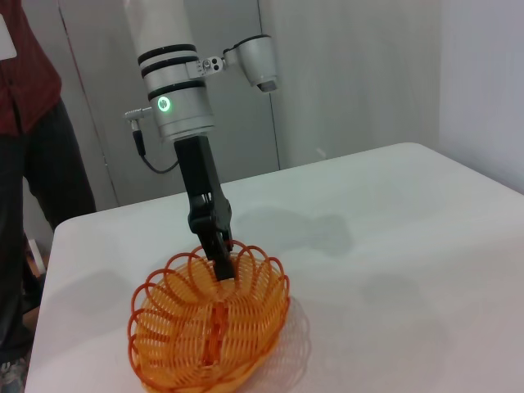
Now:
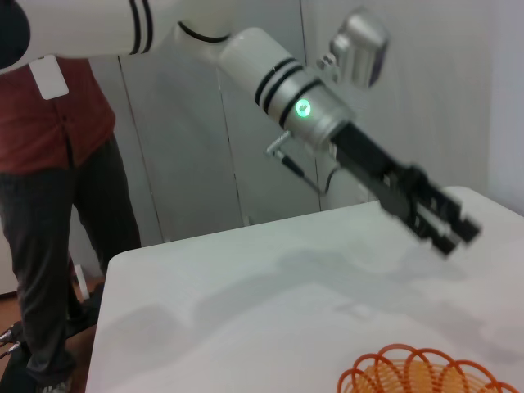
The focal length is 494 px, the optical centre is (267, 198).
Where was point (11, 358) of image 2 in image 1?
out of view
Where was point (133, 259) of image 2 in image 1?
[81, 225]
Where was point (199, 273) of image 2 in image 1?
[150, 236]
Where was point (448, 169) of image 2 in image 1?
[401, 125]
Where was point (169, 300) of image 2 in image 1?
[119, 264]
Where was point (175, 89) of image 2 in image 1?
[124, 52]
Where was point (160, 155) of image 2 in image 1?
[112, 122]
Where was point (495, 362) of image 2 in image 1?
[443, 306]
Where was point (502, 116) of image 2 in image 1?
[451, 69]
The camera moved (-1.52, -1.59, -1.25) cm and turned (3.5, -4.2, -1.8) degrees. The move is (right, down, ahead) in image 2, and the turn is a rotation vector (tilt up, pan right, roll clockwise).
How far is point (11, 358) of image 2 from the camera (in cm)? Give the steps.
Same point in image 1: out of view, so can't triangulate
Estimated depth ~ 156.0 cm
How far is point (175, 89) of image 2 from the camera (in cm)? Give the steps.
Same point in image 1: (124, 52)
Lens distortion: small
Without the rotation = (124, 52) rotated by (-3.5, 4.2, 1.8) degrees = (168, 83)
Parallax in x = 168 - 175 = -7 px, too small to triangulate
Estimated depth ~ 175.3 cm
